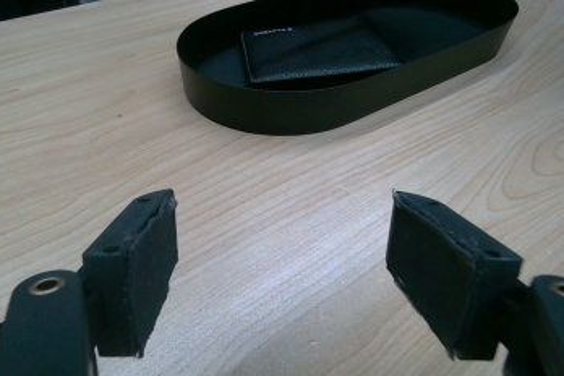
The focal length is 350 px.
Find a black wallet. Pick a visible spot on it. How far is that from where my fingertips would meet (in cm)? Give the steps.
Where the fingertips would meet: pixel (279, 218), depth ≈ 11.4 cm
Black wallet: pixel (329, 49), depth ≈ 25.9 cm
Forward = object depth - fingertip depth = 25.9 - 11.4 = 14.5 cm
Right of the fingertips ≈ 4.9 cm
Down from the fingertips ≈ -11.5 cm
Distance = √(forward² + right² + down²) = √(14.5² + 4.9² + (-11.5)²) = 19.1 cm
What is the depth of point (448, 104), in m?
0.242
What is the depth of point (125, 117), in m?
0.244
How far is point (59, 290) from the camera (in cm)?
6.4
